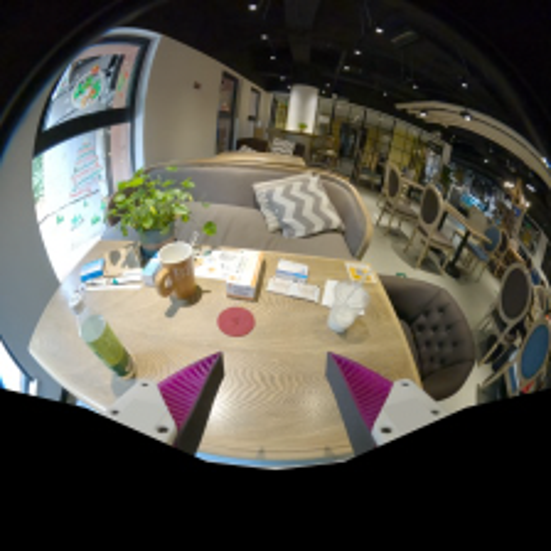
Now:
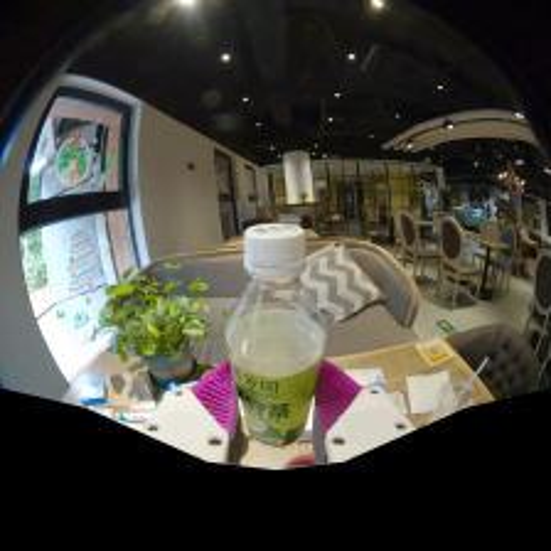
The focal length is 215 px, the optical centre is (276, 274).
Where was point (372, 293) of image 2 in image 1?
[333, 222]
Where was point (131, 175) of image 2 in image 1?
[139, 94]
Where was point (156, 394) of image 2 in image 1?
[143, 263]
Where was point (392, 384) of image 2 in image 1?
[313, 280]
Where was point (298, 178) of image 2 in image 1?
[302, 109]
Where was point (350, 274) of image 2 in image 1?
[318, 200]
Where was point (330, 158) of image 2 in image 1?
[339, 99]
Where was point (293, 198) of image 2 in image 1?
[292, 125]
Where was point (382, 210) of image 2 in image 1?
[380, 160]
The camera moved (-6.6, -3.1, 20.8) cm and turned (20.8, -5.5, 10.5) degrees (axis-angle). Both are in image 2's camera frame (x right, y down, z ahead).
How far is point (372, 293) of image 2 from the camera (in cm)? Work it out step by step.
Match in image 1: (333, 222)
Lens distortion: too large to triangulate
Depth ~ 111.5 cm
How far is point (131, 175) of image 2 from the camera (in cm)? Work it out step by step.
Match in image 1: (139, 94)
Lens distortion: too large to triangulate
Depth ~ 138.1 cm
